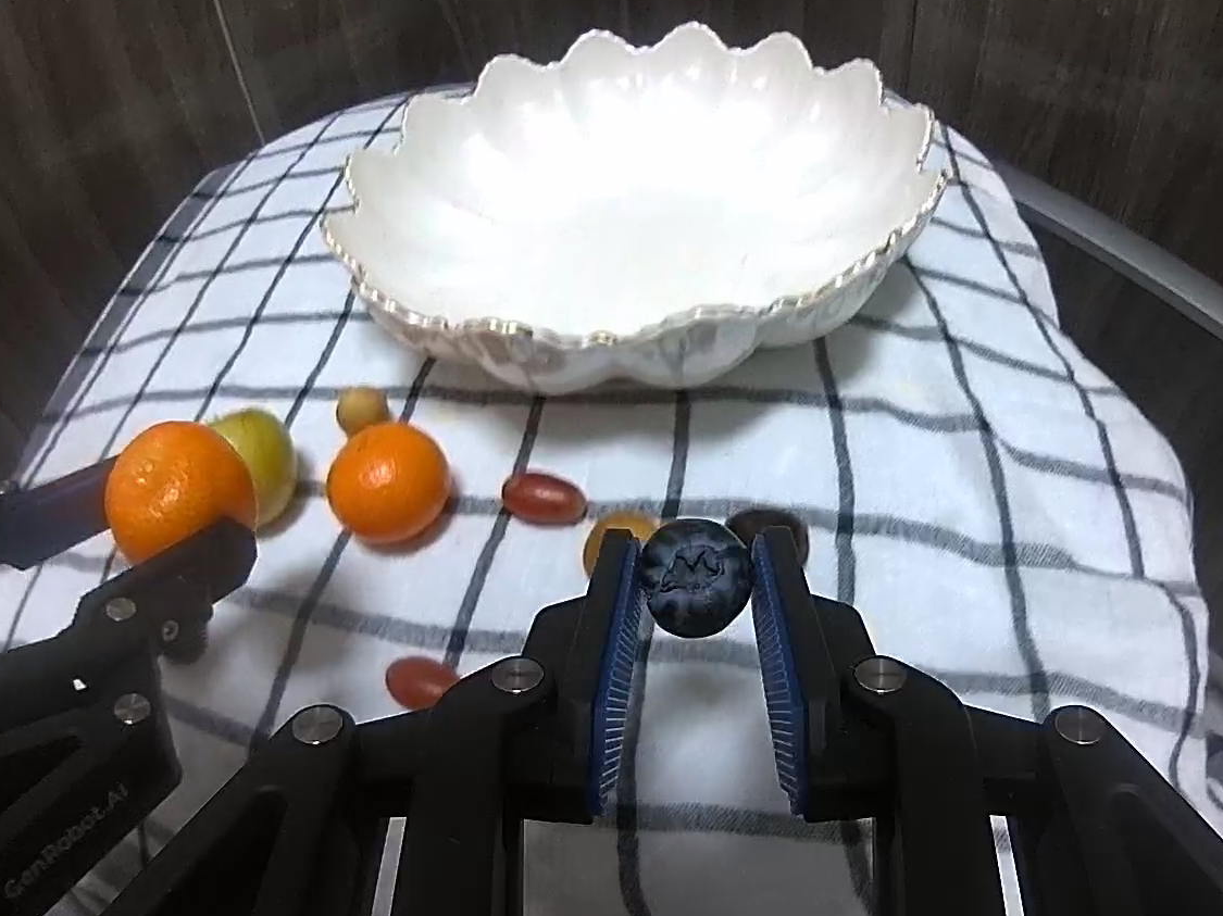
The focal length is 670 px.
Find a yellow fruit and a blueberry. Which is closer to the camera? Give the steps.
Yellow fruit: pixel (260, 440), depth ≈ 21.3 cm
Blueberry: pixel (695, 567), depth ≈ 11.3 cm
Comparison: 11.3 < 21.3
Closer to the camera: blueberry
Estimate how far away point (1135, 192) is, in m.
0.404
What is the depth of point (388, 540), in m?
0.212
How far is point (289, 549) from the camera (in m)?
0.221
